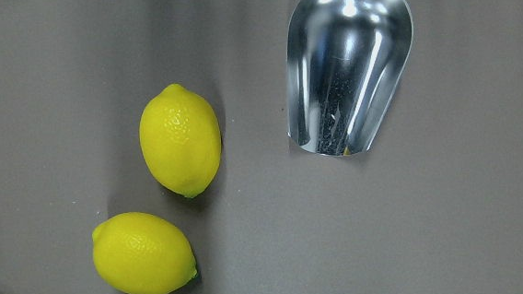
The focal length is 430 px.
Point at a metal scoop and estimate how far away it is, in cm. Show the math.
Position in the image: (350, 33)
Opposite edges: (287, 51), (409, 51)
Apparent size = 409 - 287 = 122 px
Actual size ≈ 9.7 cm
Depth = focal length · actual size / apparent size = 430 · 9.7 / 122 = 34.2 cm
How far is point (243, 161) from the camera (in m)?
0.393
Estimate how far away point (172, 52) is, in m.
0.384
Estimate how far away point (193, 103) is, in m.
0.341
